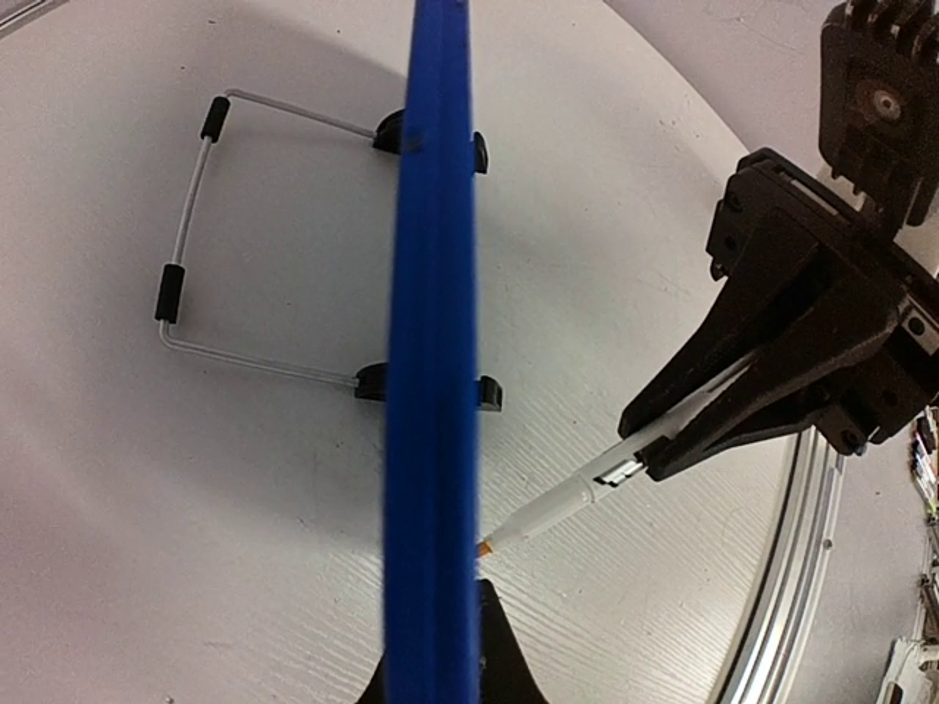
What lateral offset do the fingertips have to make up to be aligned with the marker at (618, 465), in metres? Right: 0.042 m
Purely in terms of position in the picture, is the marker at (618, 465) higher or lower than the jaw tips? Higher
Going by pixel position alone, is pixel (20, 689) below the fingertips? Yes
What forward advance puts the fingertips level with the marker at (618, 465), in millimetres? 36 mm
